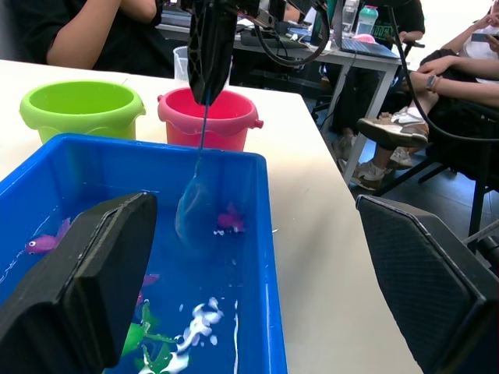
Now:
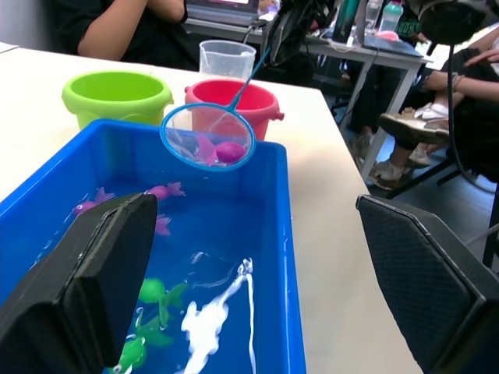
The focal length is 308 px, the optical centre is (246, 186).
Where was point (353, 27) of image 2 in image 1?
[331, 31]
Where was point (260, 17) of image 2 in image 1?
[238, 22]
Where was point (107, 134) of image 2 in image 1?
[70, 150]
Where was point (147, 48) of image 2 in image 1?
[122, 55]
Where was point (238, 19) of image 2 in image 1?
hidden
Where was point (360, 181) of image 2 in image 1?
[343, 184]
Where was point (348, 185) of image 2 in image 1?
[331, 190]
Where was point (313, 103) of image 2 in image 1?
[293, 108]
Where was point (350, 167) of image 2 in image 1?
[332, 171]
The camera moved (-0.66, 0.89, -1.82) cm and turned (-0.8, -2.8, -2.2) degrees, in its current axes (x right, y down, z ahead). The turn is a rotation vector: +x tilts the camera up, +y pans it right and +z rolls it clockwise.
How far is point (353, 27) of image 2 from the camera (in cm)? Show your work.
Same point in image 1: (331, 31)
Lens distortion: small
Corrected for the turn = (331, 31) rotated by (0.8, 2.8, 2.2) degrees = (354, 27)
Parallax in x = 354 - 353 = 1 px, too small to triangulate
Depth ≈ 113.3 cm
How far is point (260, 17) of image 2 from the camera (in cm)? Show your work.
Same point in image 1: (238, 22)
Lens distortion: small
Corrected for the turn = (238, 22) rotated by (0.8, 2.8, 2.2) degrees = (259, 16)
Parallax in x = 259 - 260 = -1 px, too small to triangulate
Depth ≈ 116.7 cm
